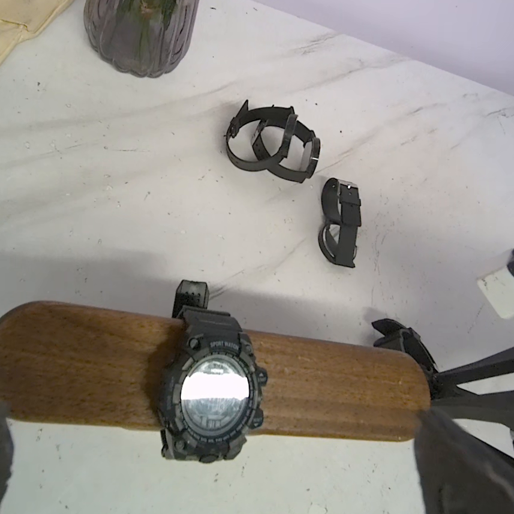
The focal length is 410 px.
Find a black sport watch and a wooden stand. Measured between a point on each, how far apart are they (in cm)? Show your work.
Black sport watch: at (213, 380), depth ≈ 18.9 cm
Wooden stand: at (73, 363), depth ≈ 18.4 cm
Offset in the image plane ≈ 6.4 cm
Depth offset = 18.9 - 18.4 = 0.5 cm
Total distance = sqrt(offset in the image plane^2 + depth offset^2) = sqrt(6.4^2 + 0.5^2) = 6.4 cm
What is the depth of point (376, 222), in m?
0.44
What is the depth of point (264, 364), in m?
0.22
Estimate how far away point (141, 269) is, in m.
0.31
